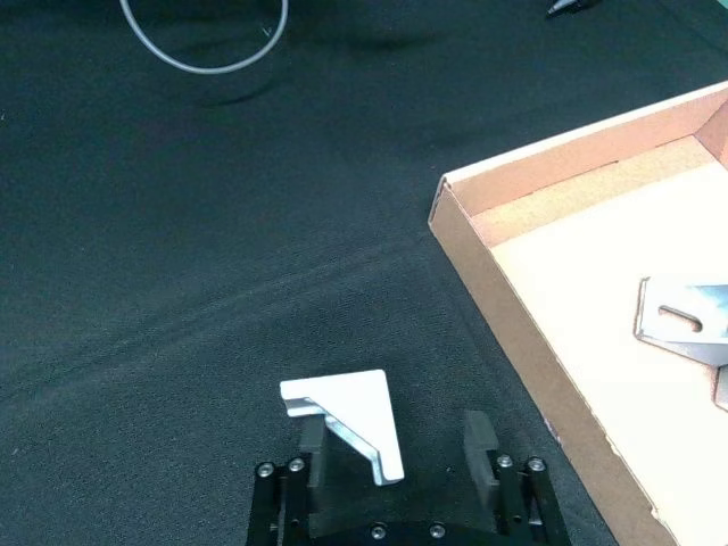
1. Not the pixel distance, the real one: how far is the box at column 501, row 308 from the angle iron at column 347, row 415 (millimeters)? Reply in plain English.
The distance of the box at column 501, row 308 from the angle iron at column 347, row 415 is about 86 mm.
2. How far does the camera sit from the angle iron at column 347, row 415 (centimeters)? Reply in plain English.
The z-distance from the camera to the angle iron at column 347, row 415 is 16.1 cm.
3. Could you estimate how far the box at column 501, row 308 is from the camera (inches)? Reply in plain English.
The box at column 501, row 308 is at a depth of 7.9 in.
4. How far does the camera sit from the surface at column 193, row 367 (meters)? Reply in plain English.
The estimated depth of the surface at column 193, row 367 from the camera is 0.199 m.
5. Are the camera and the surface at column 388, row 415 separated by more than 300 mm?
No
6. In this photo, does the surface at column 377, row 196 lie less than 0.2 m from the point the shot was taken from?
No
